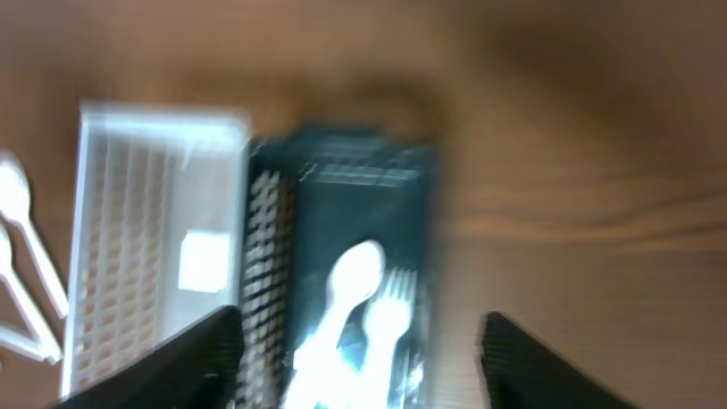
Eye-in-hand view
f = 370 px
Does the fork at (x=387, y=317) lie on the left-hand or right-hand side of the gripper? right
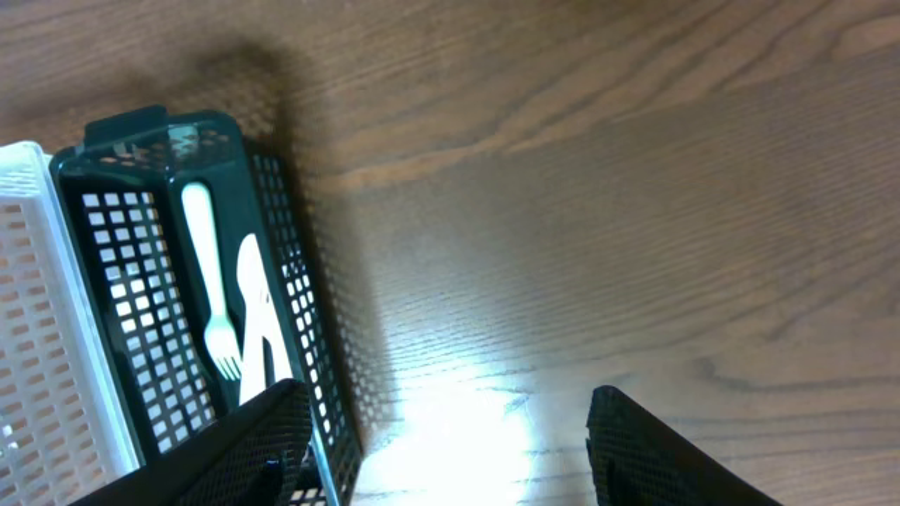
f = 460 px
Does the fork at (x=220, y=338) lie on the left-hand or right-hand side of the gripper? left
